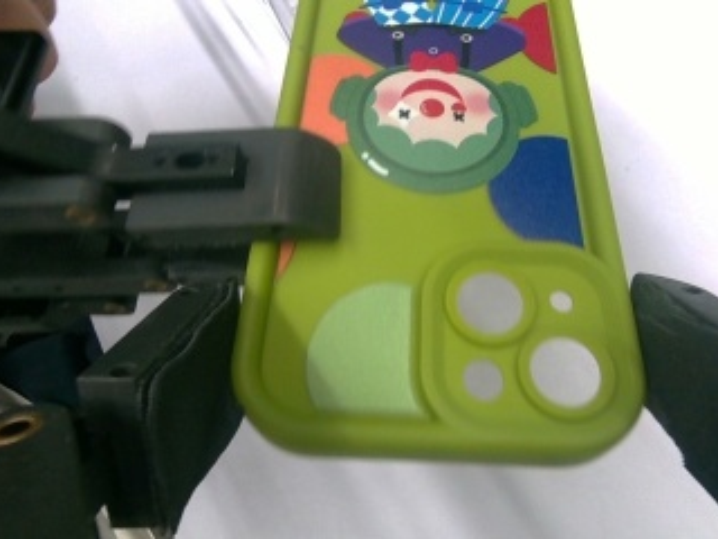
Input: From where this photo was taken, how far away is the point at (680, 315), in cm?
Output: That's 7.1 cm.
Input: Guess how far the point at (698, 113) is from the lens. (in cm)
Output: 19.2 cm from the camera.
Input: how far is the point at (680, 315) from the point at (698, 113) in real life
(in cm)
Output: My estimate is 16.8 cm.
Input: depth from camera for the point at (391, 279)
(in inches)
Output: Estimated at 3.3 in.
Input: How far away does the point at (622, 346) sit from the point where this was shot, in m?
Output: Close to 0.077 m.
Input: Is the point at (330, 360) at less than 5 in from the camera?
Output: Yes.
